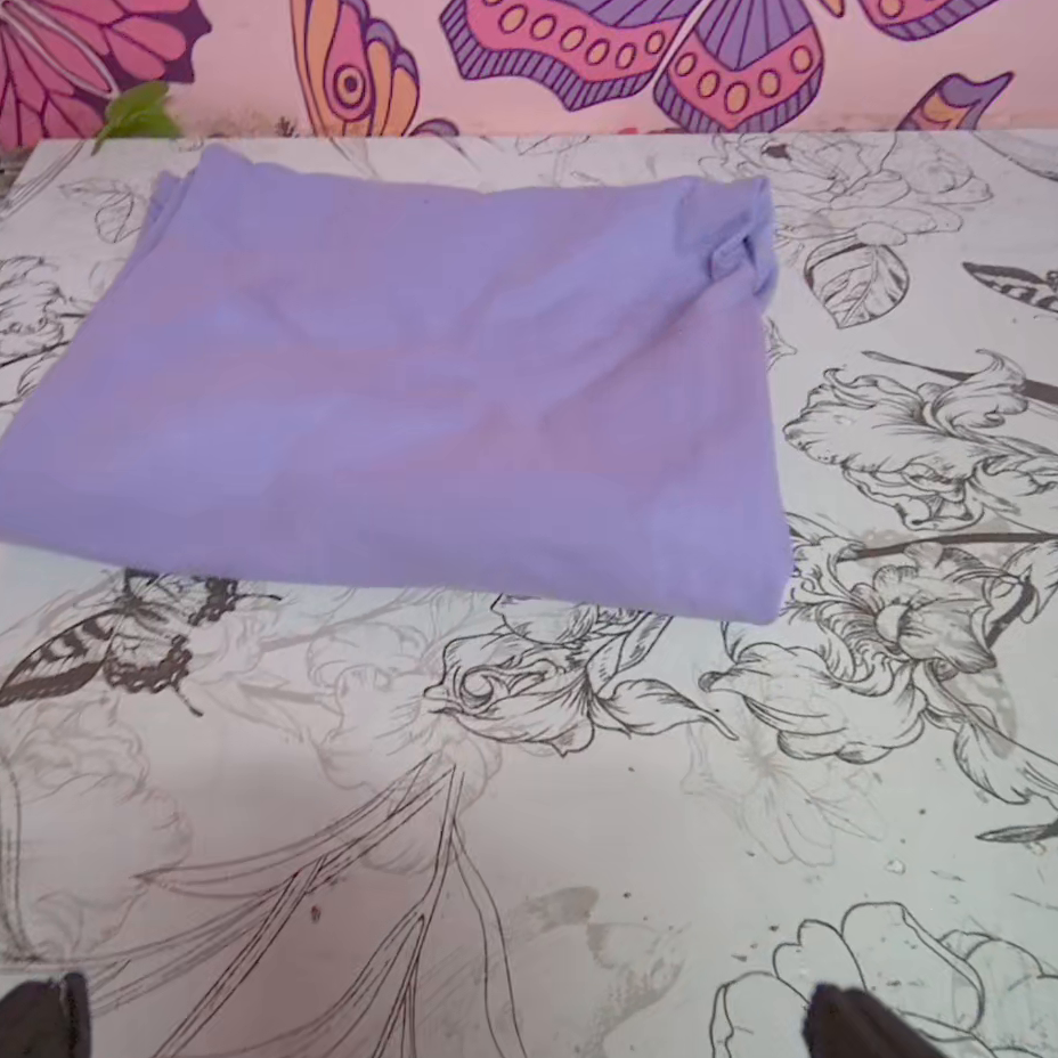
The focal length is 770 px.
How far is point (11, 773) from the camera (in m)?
0.23
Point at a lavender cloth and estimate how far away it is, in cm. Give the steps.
Position in the image: (368, 387)
Edge pixels: (71, 345), (768, 401)
Span in pixels = sqrt((768 - 71)^2 + (401 - 345)^2) = 699 px
Physical span: about 25.5 cm
Distance = focal length * physical span / span in pixels = 770 * 25.5 / 699 = 28.1 cm
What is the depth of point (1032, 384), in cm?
31.3
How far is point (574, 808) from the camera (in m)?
0.22
